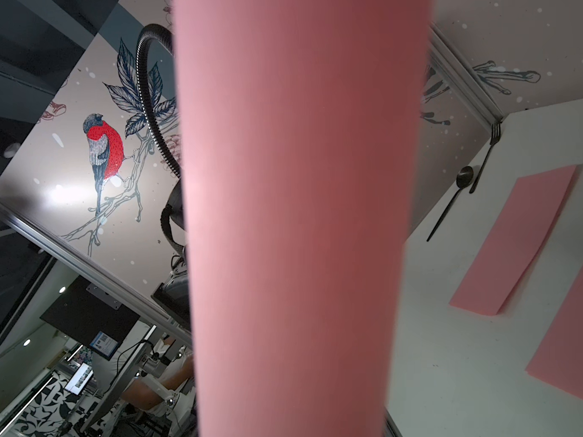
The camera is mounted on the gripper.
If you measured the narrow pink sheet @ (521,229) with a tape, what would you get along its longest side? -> 0.305 m.
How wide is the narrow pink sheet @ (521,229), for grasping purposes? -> 0.096 m.
